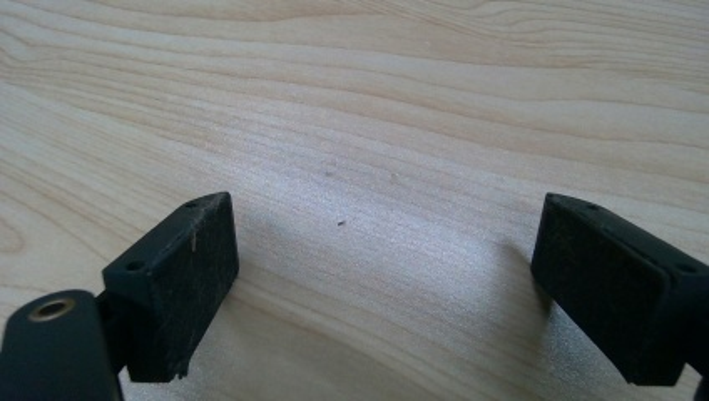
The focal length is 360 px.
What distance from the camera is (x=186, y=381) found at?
0.287 feet

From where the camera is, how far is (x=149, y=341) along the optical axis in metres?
0.058

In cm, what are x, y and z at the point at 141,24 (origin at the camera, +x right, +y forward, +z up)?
(-8.7, 14.7, 7.2)

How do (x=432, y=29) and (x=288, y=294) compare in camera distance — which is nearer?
(x=288, y=294)

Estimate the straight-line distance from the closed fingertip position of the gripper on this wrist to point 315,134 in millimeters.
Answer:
37

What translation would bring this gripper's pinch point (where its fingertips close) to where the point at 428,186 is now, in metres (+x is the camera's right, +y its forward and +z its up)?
(0.014, 0.000, 0.011)

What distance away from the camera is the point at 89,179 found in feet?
0.374

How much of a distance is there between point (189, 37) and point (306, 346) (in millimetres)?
126

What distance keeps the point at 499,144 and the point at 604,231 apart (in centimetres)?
5.5

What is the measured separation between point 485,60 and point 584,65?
0.037 m

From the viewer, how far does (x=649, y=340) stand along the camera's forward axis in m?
0.061

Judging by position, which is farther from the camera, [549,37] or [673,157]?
[549,37]

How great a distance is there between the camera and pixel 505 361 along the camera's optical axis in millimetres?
90

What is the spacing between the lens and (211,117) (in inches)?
4.91

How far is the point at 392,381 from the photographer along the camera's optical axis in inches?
3.46

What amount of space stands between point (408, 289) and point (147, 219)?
7.9cm

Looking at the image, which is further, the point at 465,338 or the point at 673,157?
the point at 673,157

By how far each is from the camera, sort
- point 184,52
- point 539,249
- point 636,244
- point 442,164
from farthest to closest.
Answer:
point 184,52 > point 442,164 > point 539,249 > point 636,244

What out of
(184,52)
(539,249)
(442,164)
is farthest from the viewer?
(184,52)

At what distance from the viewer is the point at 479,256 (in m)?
0.102

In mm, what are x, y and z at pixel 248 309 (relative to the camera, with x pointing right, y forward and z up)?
(-28, 96, -29)

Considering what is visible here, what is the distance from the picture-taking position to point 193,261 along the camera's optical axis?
6.8 centimetres

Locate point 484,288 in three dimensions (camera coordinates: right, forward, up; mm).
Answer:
(35, 98, -24)

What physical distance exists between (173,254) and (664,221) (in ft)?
0.430

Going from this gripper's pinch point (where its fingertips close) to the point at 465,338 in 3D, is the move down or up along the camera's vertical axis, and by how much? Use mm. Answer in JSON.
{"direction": "down", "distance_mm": 29}

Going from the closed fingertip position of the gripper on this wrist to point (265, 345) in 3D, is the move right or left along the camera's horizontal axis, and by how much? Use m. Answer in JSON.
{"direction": "left", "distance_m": 0.031}

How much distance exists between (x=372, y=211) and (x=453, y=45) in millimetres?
78
